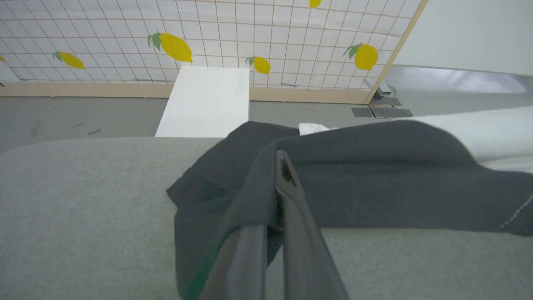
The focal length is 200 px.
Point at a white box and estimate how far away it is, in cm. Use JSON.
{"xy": [204, 102], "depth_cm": 56.6}
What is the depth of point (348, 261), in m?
0.149
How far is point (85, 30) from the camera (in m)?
0.545
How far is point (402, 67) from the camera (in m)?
0.923
